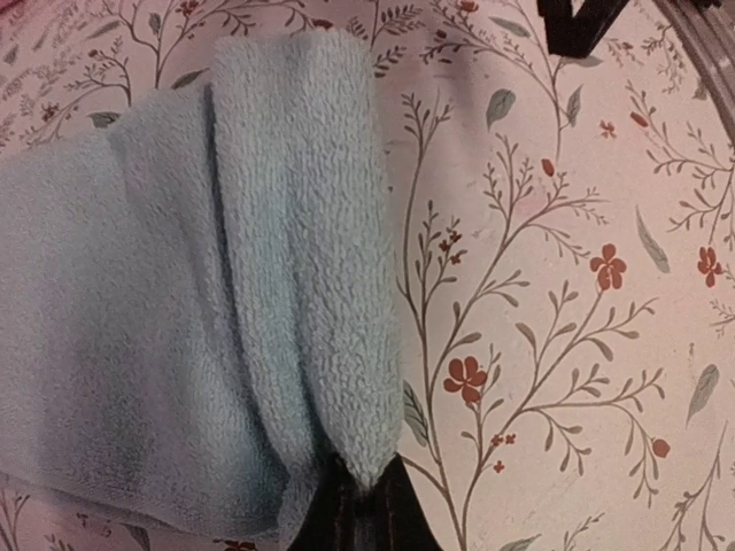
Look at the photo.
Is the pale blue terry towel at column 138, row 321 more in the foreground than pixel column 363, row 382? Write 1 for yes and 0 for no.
0
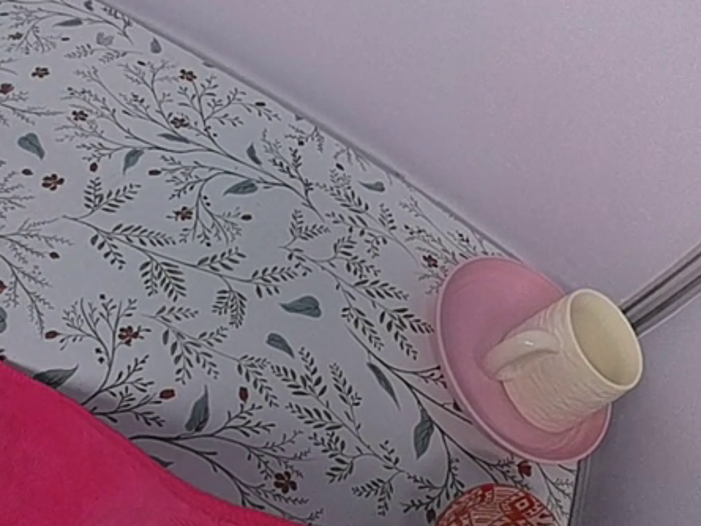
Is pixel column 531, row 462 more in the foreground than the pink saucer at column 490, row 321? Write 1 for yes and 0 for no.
1
